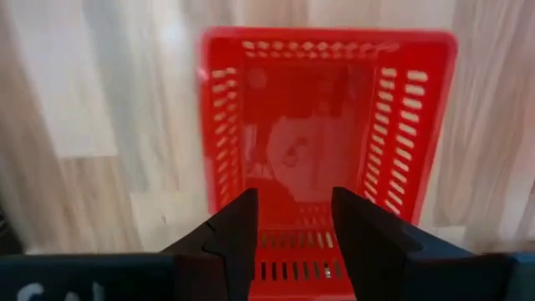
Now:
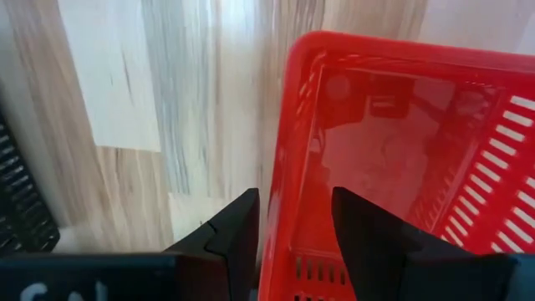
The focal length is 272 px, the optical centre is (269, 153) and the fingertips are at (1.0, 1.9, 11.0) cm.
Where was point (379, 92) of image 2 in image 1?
[289, 78]
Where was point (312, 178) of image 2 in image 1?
[252, 159]
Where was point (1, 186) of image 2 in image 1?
out of view
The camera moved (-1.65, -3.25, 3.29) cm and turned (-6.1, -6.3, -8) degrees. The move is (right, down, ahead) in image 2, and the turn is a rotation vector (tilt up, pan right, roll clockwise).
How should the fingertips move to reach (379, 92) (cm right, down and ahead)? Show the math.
In image 1: (289, 78)
Lens distortion: small
Corrected for the turn = (289, 78) rotated by (6.1, 6.3, 8) degrees = (334, 50)
Parallax in x = 334 - 379 = -45 px
Pixels from centre = 334 - 269 = 65 px
Depth = (focal length · move right - pixels from centre · move ahead) / parallax = (272 · (-1.65) - 65 · 3.29) / (-45) = (-448.8 - 213.85) / (-45) = -662.65 / (-45) = 14.7 cm
Right of the camera = (x - centre x) · depth / focal length = (379 - 269) · 14.7 / 272 = 5.9 cm
Down from the camera = (y - centre y) · depth / focal length = (92 - 153) · 14.7 / 272 = -3.3 cm
Offset = (right, down, depth) - fingertips = (5.9, -3.3, 14.7) - (1.0, 1.9, 11.0) = (4.9, -5.2, 3.7) cm
Between the fingers? no
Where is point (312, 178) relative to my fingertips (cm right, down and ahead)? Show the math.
In image 1: (252, 159)
Lens distortion: small
Corrected for the turn = (252, 159) rotated by (6.1, 6.3, 8) degrees = (283, 130)
Parallax in y = 130 - 178 = -48 px
Pixels from centre = 130 - 153 = -23 px
Depth = (focal length · move down - pixels from centre · move ahead) / parallax = (272 · (-3.25) - (-23) · 3.29) / (-48) = (-884 - (-75.67)) / (-48) = -808.33 / (-48) = 16.8 cm
Right of the camera = (x - centre x) · depth / focal length = (312 - 269) · 16.8 / 272 = 2.7 cm
Down from the camera = (y - centre y) · depth / focal length = (178 - 153) · 16.8 / 272 = 1.5 cm
Offset = (right, down, depth) - fingertips = (2.7, 1.5, 16.8) - (1.0, 1.9, 11.0) = (1.7, -0.4, 5.8) cm
Between the fingers? no
